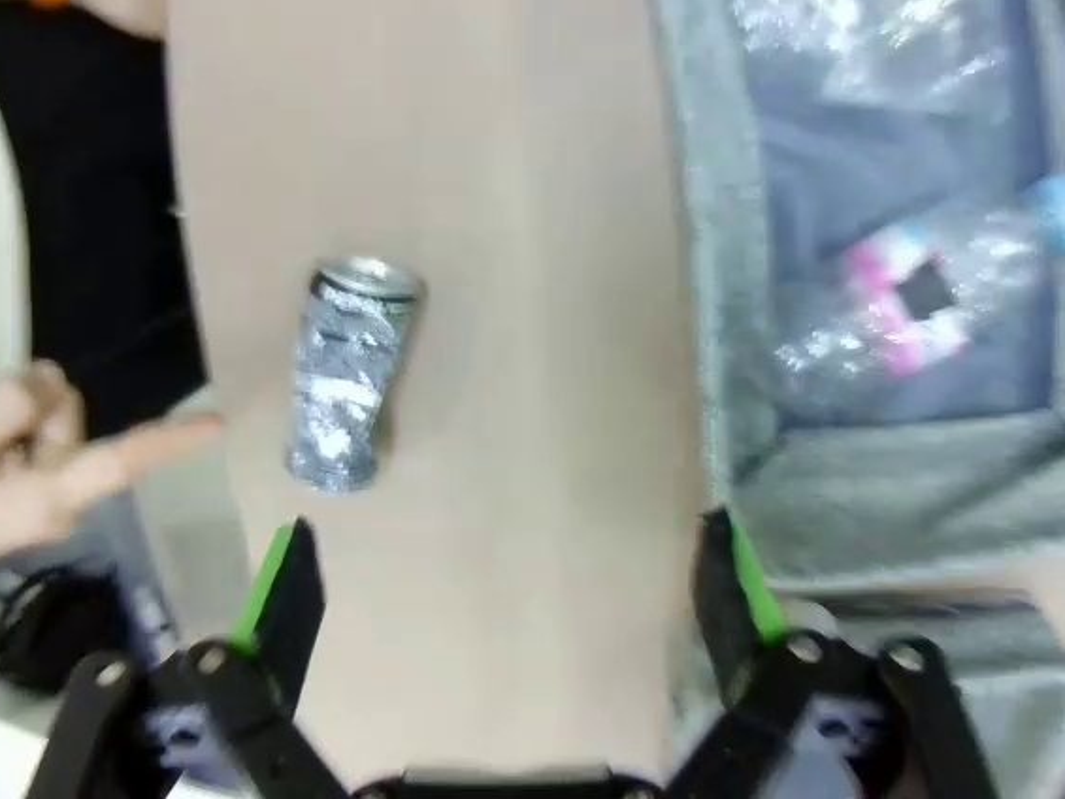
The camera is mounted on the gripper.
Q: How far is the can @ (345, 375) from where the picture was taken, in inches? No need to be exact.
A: 12 inches
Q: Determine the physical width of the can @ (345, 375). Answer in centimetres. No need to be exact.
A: 5 centimetres
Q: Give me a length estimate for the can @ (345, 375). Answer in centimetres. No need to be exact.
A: 12 centimetres
